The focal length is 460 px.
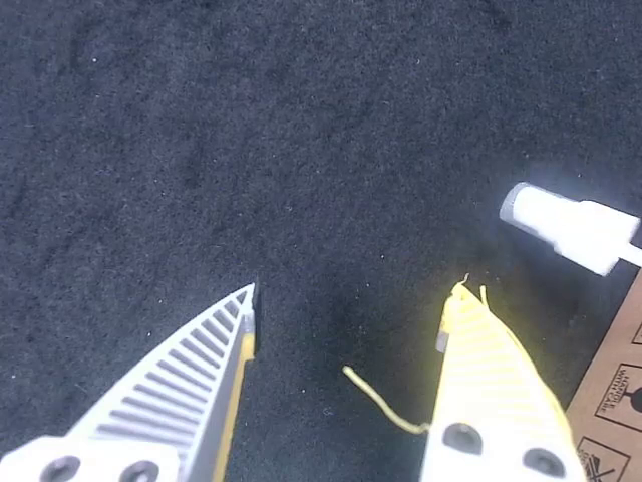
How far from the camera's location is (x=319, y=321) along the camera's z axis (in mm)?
171

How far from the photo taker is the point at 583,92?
19.6cm

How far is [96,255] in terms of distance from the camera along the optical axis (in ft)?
0.54

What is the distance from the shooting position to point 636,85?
20.0 cm

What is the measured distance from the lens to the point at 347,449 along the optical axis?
168mm

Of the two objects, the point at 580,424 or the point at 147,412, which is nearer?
the point at 147,412

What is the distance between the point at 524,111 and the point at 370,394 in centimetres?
13.1

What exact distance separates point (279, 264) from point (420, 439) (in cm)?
8.4

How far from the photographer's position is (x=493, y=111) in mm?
190

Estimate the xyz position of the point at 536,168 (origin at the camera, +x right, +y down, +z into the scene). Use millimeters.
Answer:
(94, -27, 189)

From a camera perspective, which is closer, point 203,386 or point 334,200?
point 203,386

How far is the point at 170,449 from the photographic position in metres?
0.07

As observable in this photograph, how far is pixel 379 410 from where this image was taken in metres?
0.17

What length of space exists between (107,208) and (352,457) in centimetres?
12.8

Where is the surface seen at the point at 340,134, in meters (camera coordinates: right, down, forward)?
(0.013, -0.040, 0.181)

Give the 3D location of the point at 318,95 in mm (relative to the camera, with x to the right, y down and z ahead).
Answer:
(4, -55, 182)

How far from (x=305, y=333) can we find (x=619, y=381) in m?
0.12

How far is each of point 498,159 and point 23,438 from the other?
0.20m

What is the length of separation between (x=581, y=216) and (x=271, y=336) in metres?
0.12

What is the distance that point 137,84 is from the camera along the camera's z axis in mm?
175

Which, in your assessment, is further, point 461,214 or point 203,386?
point 461,214
